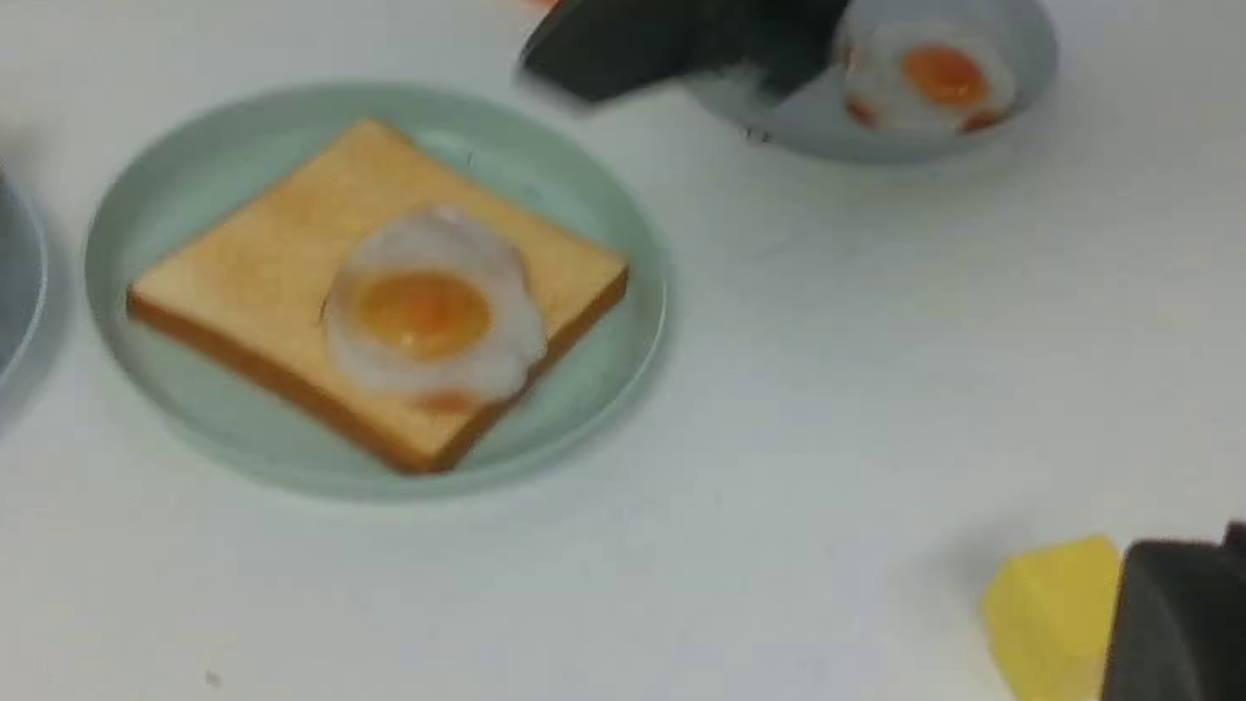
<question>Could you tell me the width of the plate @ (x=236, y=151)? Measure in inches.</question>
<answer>Approx. 7.5 in</answer>
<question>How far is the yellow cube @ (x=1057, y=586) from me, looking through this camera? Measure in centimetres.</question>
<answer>Approx. 43.0 cm</answer>
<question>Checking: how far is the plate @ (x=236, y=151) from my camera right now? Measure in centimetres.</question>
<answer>Approx. 54.3 cm</answer>
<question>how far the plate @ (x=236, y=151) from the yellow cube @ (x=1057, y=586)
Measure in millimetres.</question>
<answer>Approx. 312 mm</answer>
